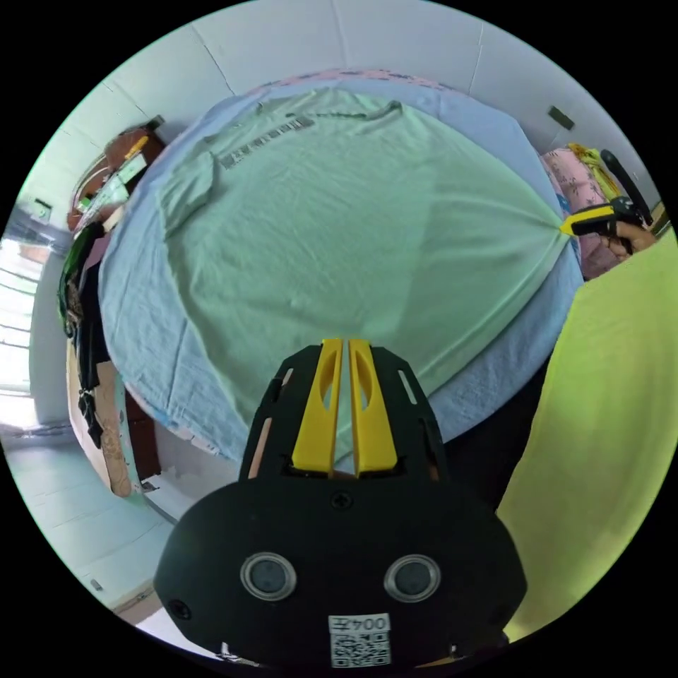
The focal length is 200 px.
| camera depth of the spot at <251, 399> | 24.2 centimetres. |
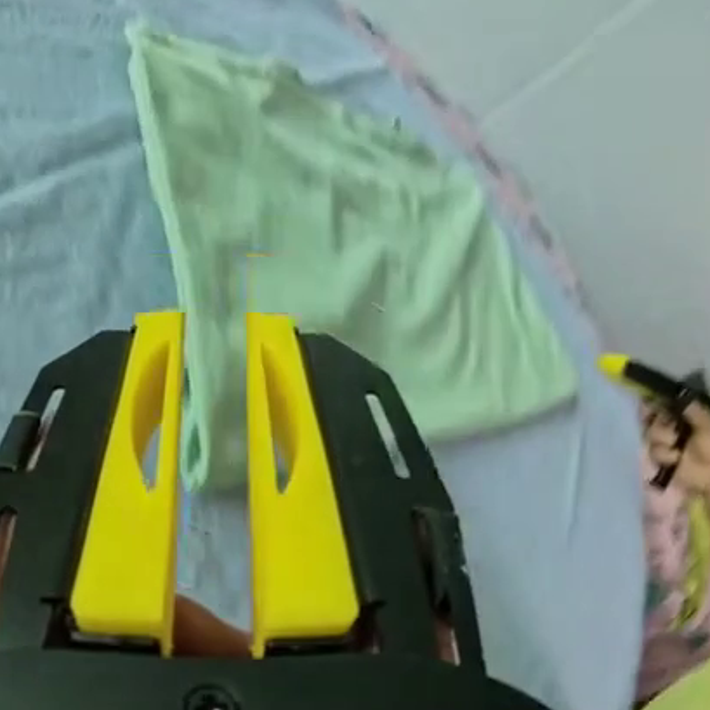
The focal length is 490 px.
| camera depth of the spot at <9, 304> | 16.9 centimetres. |
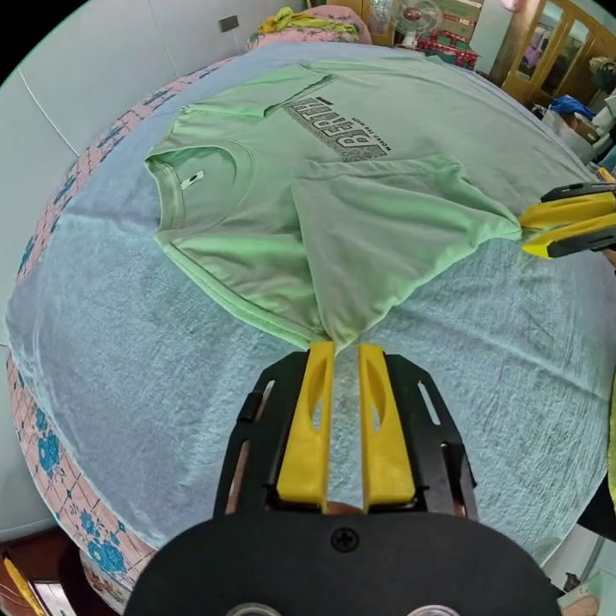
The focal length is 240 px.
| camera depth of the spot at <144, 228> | 29.9 centimetres. |
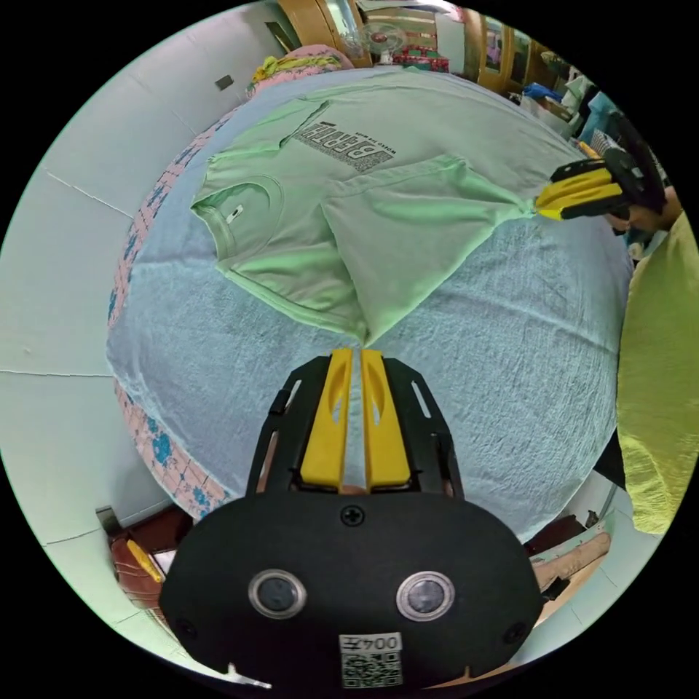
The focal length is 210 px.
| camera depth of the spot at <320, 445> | 7.0 centimetres. |
